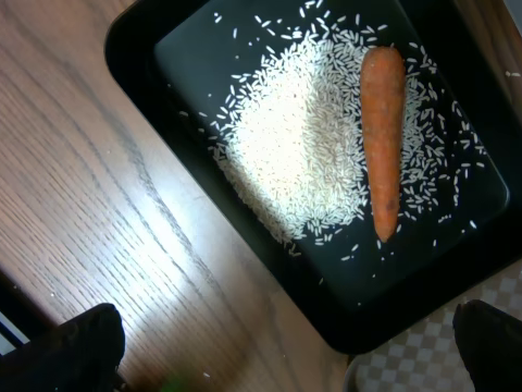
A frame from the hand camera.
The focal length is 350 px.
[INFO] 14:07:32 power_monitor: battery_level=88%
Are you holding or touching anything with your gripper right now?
No, the gripper's fingers are open with nothing between them.

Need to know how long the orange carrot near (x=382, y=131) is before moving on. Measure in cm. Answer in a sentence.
The longest visible dimension of the orange carrot near (x=382, y=131) is 13.5 centimetres.

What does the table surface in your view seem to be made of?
It seems to be made of wood, with a visible grain.

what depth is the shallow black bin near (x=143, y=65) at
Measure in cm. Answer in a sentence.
The scene depth at the shallow black bin near (x=143, y=65) is 23.5 centimetres.

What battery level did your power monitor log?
88%

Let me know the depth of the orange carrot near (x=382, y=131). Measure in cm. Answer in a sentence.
In this image, the depth of the orange carrot near (x=382, y=131) is roughly 22.8 centimetres.

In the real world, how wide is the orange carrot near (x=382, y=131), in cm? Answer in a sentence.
The real-world width of the orange carrot near (x=382, y=131) is close to 2.4 centimetres.

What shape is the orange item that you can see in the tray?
Long and tapered

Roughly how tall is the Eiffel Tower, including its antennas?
About 330 metres

